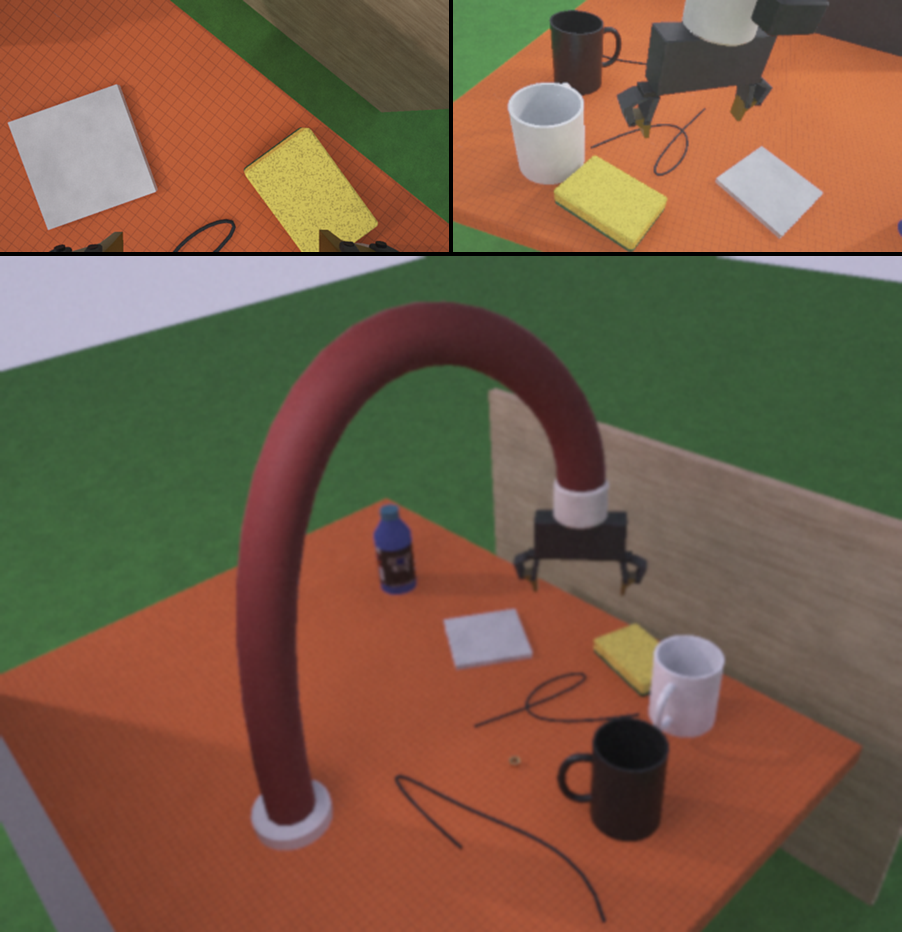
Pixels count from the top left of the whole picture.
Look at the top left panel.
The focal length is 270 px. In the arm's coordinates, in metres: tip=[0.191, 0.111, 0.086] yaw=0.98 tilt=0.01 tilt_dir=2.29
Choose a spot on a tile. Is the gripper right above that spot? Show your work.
Tile: at (82, 156)
Where the gripper would land: (221, 190)
Error right in the picture ≈ -0.131 m
Error up in the picture ≈ 0.036 m
Picture right, in the arm's axes = (cos(yaw), sin(yaw)) = (cos(0.98), sin(0.98)) = (0.557, 0.830)
Picture up, in the arm's axes = (-sin(yaw), cos(yaw)) = (-0.830, 0.557)
Move = error right × picture right + error up × picture up = -0.131 × (0.557, 0.830) + 0.036 × (-0.830, 0.557) = (-0.103, -0.089) m
New position = tip + move = (0.191, 0.111) + (-0.103, -0.089) = (0.088, 0.022) m
Distance to move = √((-0.103)² + (-0.089)²) = 0.136 m
Lined up (within 0.02 m)? 0.136 ≥ 0.02, so no
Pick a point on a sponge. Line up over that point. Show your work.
Sponge: at (309, 191)
Where the gripper would land: (221, 190)
Error right in the picture ≈ 0.080 m
Error up in the picture ≈ 0.004 m
Picture right, in the arm's axes = (cos(yaw), sin(yaw)) = (cos(0.98), sin(0.98)) = (0.557, 0.830)
Picture up, in the arm's axes = (-sin(yaw), cos(yaw)) = (-0.830, 0.557)
Move = error right × picture right + error up × picture up = 0.080 × (0.557, 0.830) + 0.004 × (-0.830, 0.557) = (0.041, 0.069) m
New position = tip + move = (0.191, 0.111) + (0.041, 0.069) = (0.232, 0.180) m
Distance to move = √(0.041² + 0.069²) = 0.080 m
Lined up before the move (within 0.02 m)? 0.080 ≥ 0.02, so no
